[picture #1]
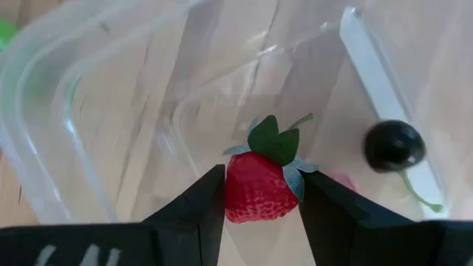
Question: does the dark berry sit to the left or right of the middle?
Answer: Right.

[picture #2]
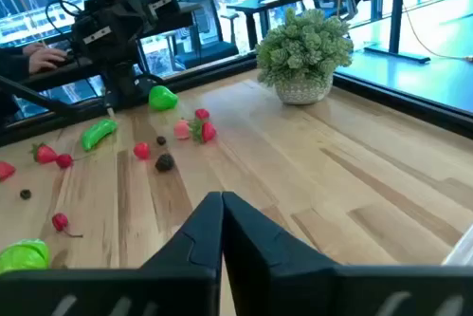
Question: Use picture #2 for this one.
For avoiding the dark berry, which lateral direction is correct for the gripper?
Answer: Right.

